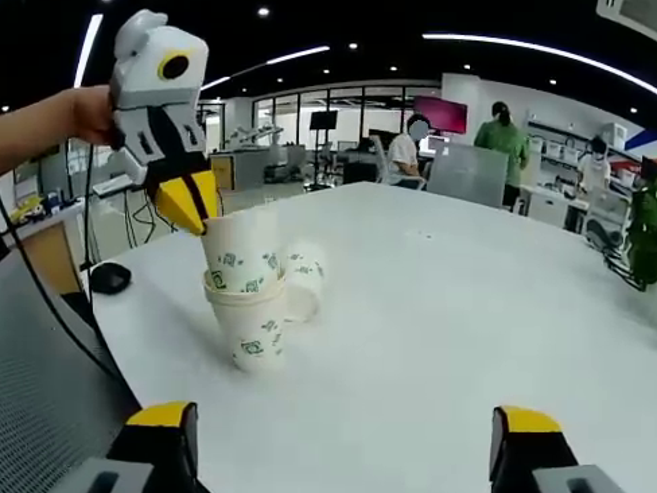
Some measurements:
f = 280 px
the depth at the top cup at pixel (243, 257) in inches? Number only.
7.7

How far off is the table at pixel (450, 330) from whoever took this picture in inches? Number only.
11.7

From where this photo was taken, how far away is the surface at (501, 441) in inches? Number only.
2.5

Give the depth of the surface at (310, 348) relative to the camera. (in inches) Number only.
10.8

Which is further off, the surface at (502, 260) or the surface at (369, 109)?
surface at (369, 109)

